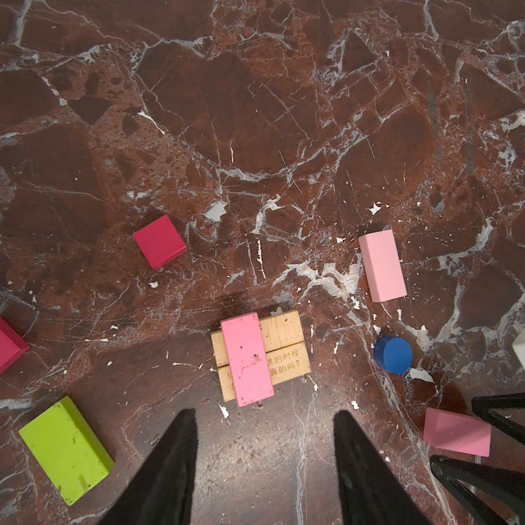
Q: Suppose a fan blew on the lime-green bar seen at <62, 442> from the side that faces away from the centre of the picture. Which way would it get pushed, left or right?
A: Right.
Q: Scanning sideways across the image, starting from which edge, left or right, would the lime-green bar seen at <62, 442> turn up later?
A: Right.
